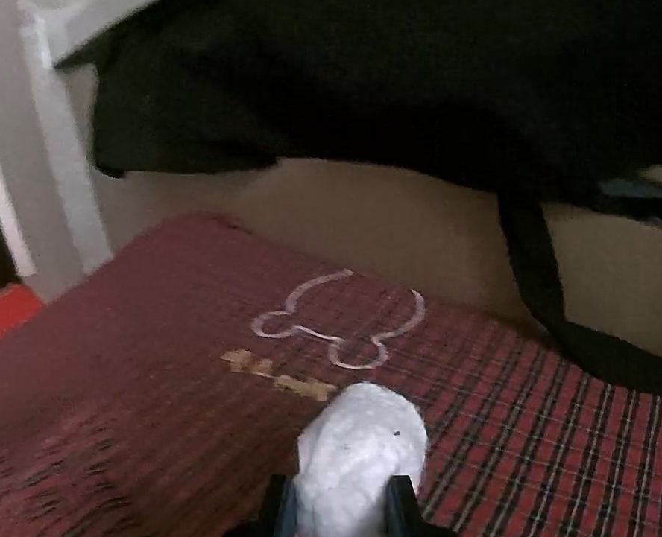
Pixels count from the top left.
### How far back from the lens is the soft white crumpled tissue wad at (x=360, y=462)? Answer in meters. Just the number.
0.110

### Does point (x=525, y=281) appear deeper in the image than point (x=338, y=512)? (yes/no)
Yes.

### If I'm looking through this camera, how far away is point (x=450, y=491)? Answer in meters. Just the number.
0.189

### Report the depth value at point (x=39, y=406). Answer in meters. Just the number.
0.274

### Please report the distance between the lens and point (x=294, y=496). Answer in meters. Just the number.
0.107

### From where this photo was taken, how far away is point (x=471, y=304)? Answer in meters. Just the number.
0.324

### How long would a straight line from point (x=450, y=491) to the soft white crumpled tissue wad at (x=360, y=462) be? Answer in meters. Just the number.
0.106

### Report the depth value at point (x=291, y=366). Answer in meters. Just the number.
0.285

